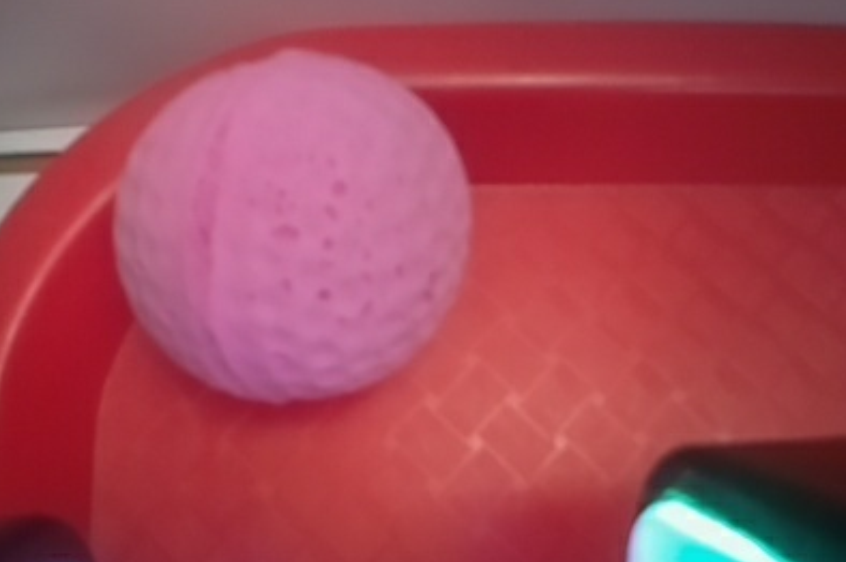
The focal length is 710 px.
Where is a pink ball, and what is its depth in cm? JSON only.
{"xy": [295, 194], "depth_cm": 6.6}
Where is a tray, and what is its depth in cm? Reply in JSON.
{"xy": [752, 230], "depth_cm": 10.4}
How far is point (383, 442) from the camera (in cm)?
9.7
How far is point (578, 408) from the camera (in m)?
0.098
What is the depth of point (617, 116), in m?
0.098
